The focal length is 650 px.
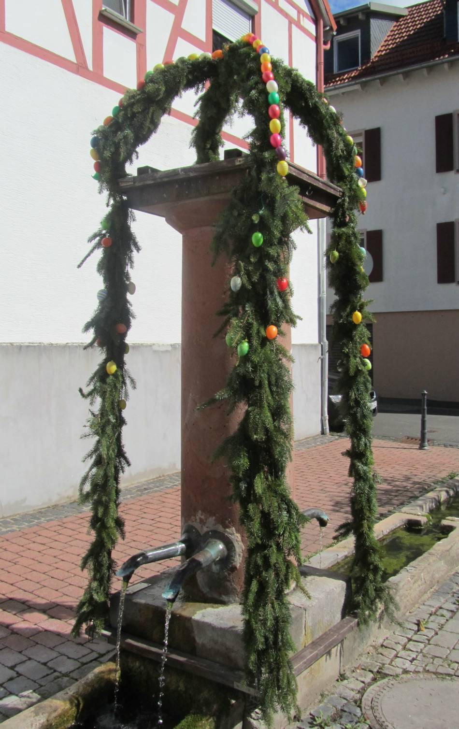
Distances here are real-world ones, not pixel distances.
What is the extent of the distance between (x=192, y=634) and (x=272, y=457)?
38.5 inches

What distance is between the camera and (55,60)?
6.92 m

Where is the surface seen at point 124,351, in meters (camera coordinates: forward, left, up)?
(3.30, 0.53, 0.07)

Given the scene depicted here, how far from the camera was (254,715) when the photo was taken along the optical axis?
2600mm

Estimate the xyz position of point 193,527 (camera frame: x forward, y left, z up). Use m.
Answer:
(3.20, 0.18, -0.80)

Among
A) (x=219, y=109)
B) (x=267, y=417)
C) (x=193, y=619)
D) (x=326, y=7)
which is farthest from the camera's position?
(x=326, y=7)

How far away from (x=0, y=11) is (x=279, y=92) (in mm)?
4924

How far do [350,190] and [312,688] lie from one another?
97.3 inches

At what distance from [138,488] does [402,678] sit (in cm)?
461

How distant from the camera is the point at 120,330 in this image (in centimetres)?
323

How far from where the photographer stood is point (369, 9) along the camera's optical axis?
19.7 m

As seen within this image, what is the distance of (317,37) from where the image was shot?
38.9 feet

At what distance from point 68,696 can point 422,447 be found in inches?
341

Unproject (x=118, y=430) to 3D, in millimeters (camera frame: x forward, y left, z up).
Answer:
(3258, 554, -328)

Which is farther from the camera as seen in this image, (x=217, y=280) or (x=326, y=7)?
(x=326, y=7)

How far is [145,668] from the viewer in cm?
298

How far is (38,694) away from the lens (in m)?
3.09

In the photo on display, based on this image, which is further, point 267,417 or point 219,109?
point 219,109

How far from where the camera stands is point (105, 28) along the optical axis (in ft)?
24.5

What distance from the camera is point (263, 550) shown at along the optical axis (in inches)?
98.4

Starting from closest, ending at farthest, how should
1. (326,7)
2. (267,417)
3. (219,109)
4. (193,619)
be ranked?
(267,417)
(193,619)
(219,109)
(326,7)

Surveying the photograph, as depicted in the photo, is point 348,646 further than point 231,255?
Yes

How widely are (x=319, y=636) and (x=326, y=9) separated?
1177 centimetres
